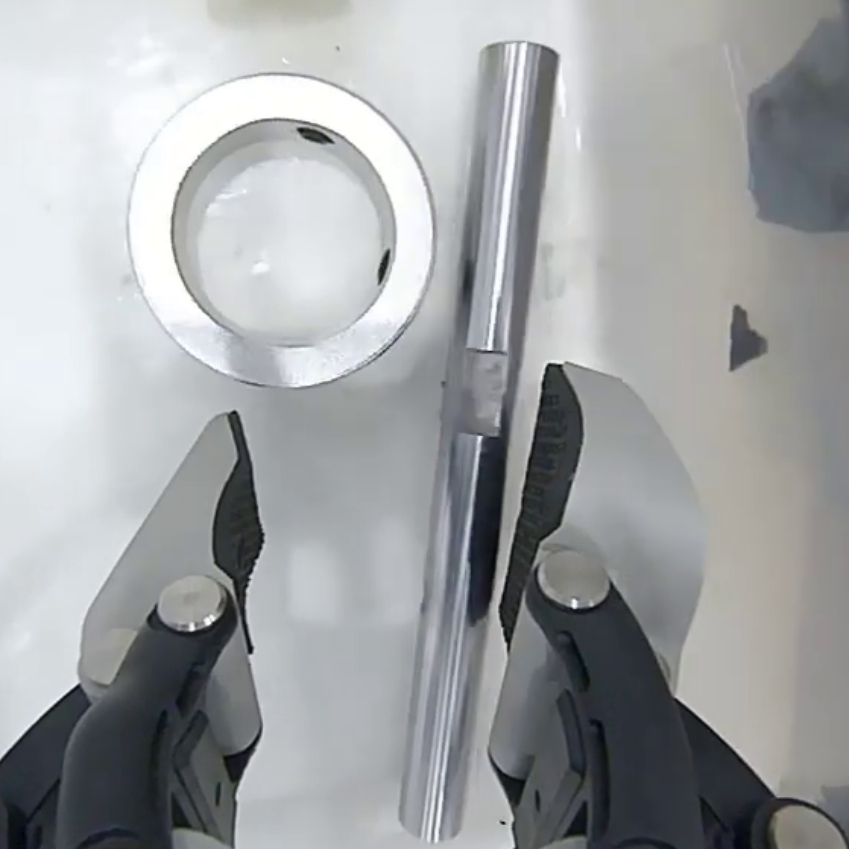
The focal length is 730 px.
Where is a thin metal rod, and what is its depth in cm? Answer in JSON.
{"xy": [517, 73], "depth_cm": 12.1}
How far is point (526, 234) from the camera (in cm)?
12.7
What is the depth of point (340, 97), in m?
0.12
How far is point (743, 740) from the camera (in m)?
0.12
